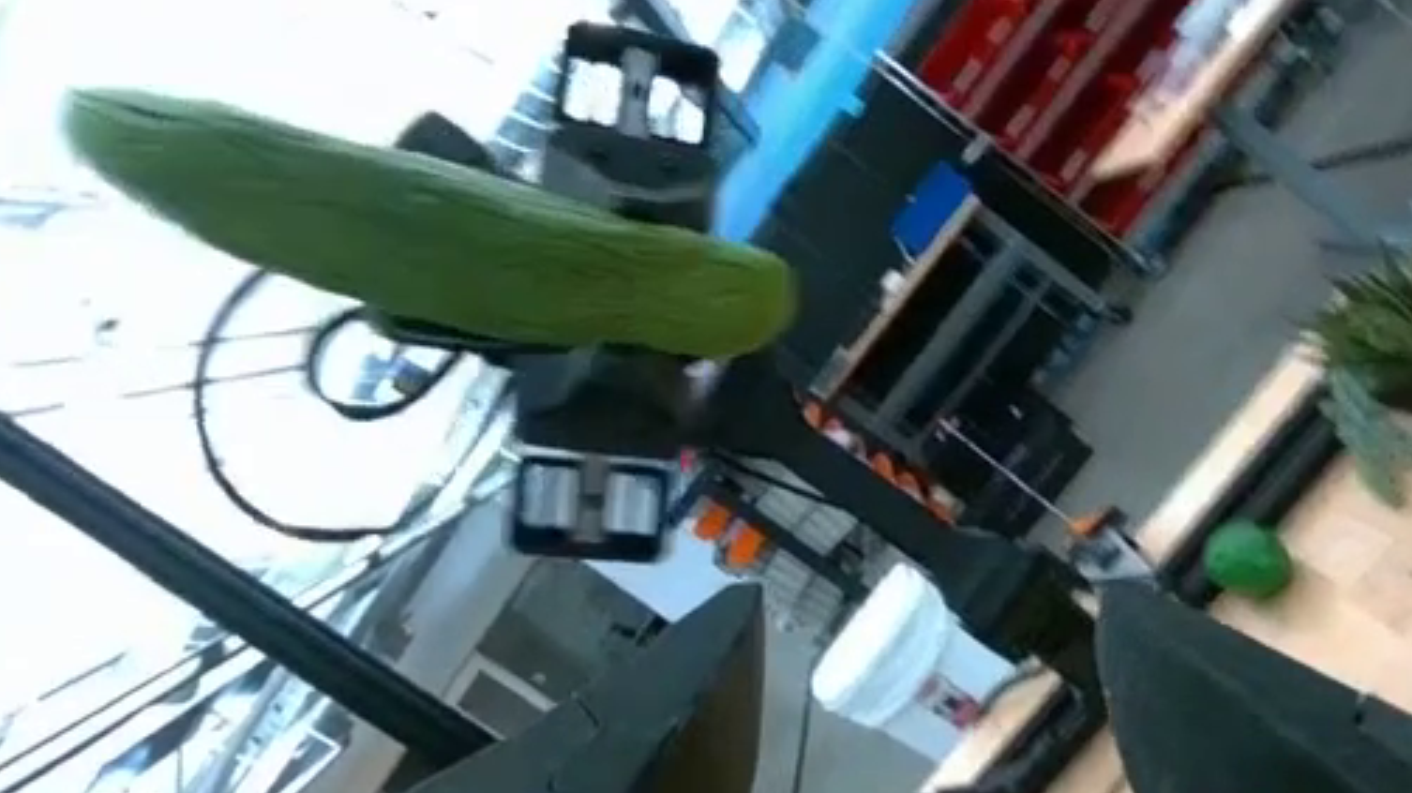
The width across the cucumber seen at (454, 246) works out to 3.7 centimetres.
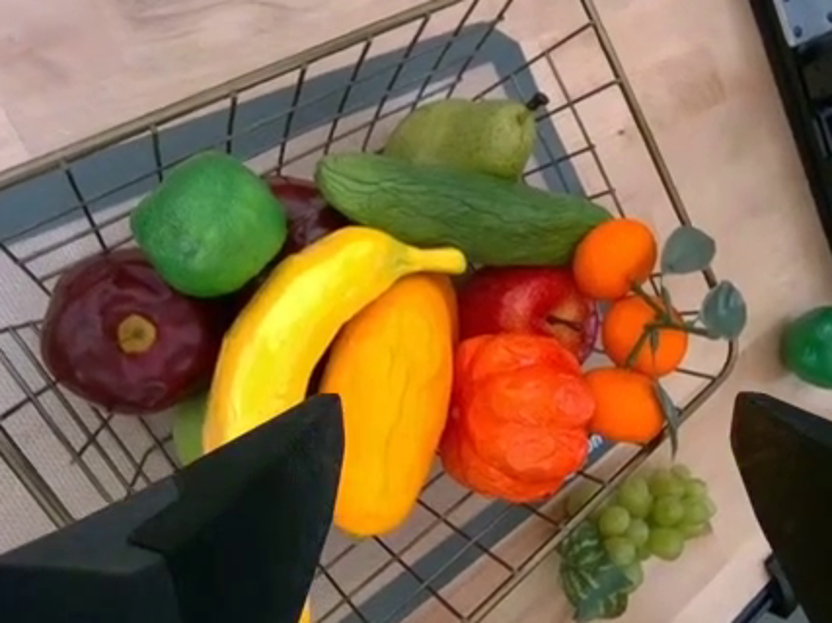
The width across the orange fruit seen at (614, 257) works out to 3.9 centimetres.
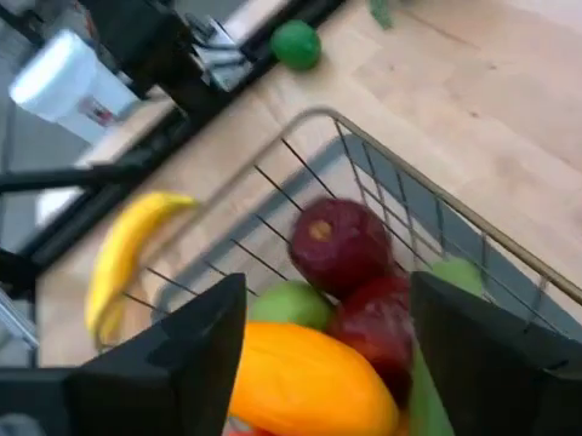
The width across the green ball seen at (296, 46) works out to 6.0 centimetres.
